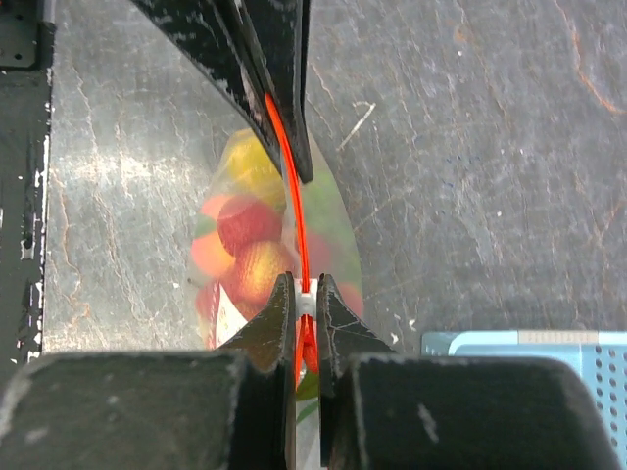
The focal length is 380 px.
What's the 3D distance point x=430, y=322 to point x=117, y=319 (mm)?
322 millimetres
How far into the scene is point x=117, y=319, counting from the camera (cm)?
37.3 centimetres
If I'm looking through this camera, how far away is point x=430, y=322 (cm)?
41.3 centimetres
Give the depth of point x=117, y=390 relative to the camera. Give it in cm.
3.2 centimetres
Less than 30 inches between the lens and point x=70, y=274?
Yes
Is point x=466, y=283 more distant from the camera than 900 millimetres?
No
